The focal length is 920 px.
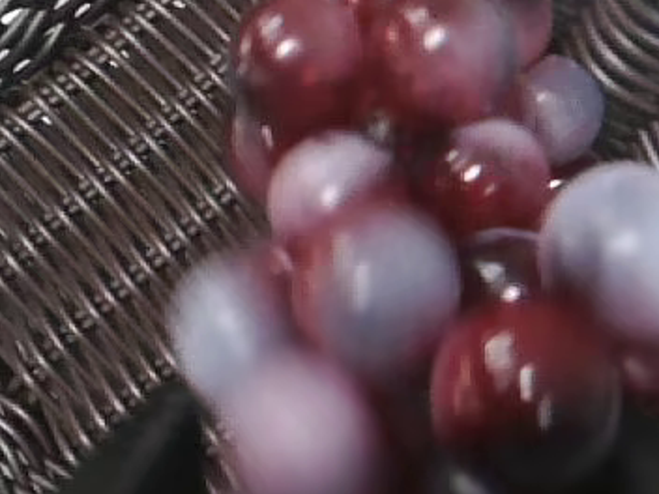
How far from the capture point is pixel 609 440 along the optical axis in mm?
101

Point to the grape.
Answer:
(427, 334)

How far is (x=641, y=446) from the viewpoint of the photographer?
0.345 ft

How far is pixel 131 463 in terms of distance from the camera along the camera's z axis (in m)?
0.111

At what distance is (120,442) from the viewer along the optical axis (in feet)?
0.375

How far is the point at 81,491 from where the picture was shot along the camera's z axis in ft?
0.340
